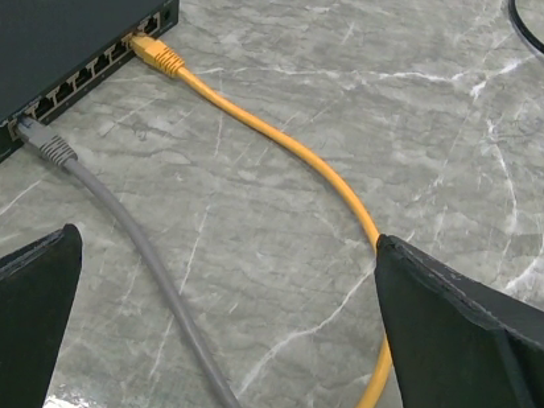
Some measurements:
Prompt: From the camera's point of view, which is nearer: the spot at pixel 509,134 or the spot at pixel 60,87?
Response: spot at pixel 60,87

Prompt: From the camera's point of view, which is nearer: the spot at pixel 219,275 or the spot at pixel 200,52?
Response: spot at pixel 219,275

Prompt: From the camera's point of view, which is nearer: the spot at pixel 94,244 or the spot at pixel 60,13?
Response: spot at pixel 94,244

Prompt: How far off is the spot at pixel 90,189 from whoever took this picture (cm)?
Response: 25.0

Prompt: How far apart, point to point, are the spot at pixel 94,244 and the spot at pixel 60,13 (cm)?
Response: 14.1

